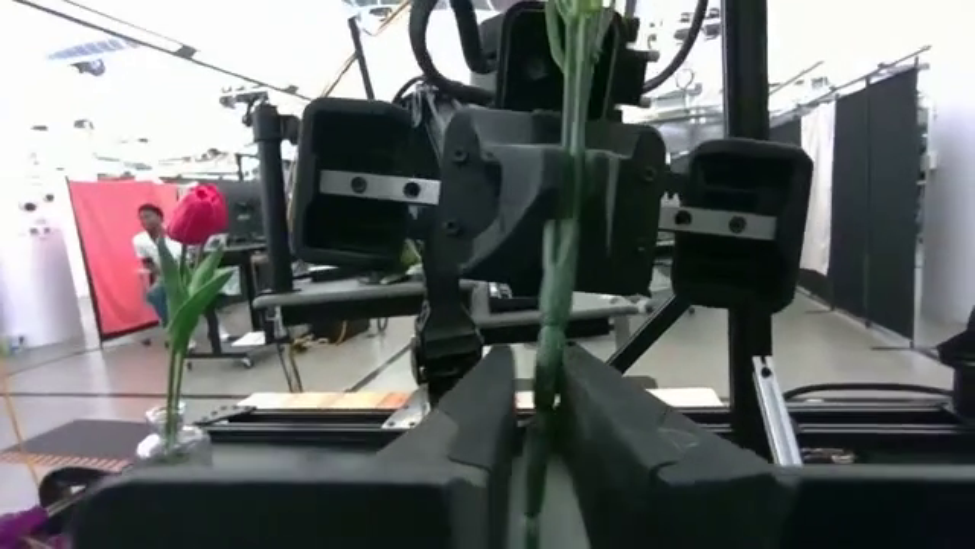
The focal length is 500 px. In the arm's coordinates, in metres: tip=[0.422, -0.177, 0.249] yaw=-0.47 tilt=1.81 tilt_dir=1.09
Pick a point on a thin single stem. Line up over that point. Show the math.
Thin single stem: pixel (552, 330)
Spot straight below the gripper: (537, 365)
Offset right in the image ≈ 0.002 m
Offset up in the image ≈ -0.007 m (measured in the arm's xy plane; from this camera angle, the point appears above the landing spot)
Image right, in the arm's axes = (cos(yaw), sin(yaw)) = (cos(-0.47), sin(-0.47)) = (0.892, -0.453)
Image up, in the arm's axes = (-sin(yaw), cos(yaw)) = (0.453, 0.892)
Move = offset right * image right + offset up * image up = 0.002 * (0.892, -0.453) + (-0.007) * (0.453, 0.892) = (-0.001, -0.007) m
New position = tip + move = (0.422, -0.177) + (-0.001, -0.007) = (0.421, -0.184) m
Length of the move = sqrt((-0.001)^2 + (-0.007)^2) = 0.007 m
Lined up before moving (within 0.02 m)? 0.007 < 0.02, so yes
